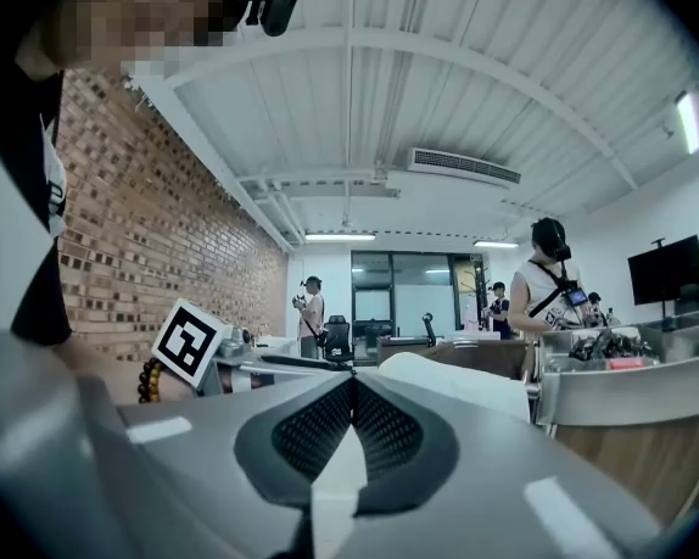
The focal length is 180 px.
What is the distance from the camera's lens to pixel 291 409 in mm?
70

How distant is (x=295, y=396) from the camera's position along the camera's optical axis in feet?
0.27

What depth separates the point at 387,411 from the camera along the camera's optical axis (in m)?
0.08

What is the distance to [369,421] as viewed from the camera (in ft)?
0.30

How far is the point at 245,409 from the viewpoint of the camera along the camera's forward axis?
0.215 ft

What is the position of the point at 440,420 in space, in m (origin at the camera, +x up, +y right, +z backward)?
(-0.059, 0.037, -0.061)

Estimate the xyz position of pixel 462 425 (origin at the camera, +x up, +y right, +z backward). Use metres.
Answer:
(-0.059, 0.044, -0.055)

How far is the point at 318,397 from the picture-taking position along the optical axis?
82 mm

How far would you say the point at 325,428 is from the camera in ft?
0.28

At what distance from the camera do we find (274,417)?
6.4cm

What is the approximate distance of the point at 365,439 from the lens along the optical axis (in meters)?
0.09

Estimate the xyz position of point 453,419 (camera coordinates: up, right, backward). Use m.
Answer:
(-0.059, 0.043, -0.060)
